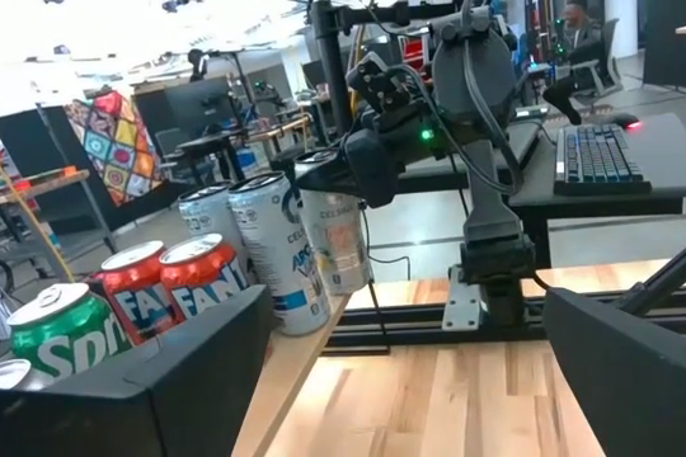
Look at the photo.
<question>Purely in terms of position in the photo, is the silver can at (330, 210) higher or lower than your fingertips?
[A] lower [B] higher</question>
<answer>B</answer>
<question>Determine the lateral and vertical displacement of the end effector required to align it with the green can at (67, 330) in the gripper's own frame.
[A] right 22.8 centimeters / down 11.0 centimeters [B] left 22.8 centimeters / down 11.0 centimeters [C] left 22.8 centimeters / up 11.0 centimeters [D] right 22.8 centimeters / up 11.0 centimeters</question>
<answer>B</answer>
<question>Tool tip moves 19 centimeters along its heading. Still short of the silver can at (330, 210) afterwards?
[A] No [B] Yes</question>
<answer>B</answer>
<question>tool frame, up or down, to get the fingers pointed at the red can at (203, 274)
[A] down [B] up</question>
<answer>A</answer>
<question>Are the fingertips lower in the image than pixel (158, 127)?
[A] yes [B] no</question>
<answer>A</answer>
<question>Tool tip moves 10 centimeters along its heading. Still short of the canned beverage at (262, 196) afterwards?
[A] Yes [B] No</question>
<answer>A</answer>
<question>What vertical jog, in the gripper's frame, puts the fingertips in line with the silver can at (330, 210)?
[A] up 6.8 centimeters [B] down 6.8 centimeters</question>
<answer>B</answer>
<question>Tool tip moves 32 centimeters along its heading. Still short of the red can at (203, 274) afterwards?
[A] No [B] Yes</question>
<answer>A</answer>
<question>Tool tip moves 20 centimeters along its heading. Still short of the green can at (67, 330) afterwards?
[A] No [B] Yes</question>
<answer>A</answer>
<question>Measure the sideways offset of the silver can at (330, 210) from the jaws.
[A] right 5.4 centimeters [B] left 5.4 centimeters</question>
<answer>B</answer>
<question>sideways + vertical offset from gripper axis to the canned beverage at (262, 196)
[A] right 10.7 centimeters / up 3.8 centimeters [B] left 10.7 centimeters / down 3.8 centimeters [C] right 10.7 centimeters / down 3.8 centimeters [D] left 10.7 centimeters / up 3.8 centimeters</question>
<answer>B</answer>
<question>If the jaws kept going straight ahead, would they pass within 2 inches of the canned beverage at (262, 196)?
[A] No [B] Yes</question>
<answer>A</answer>
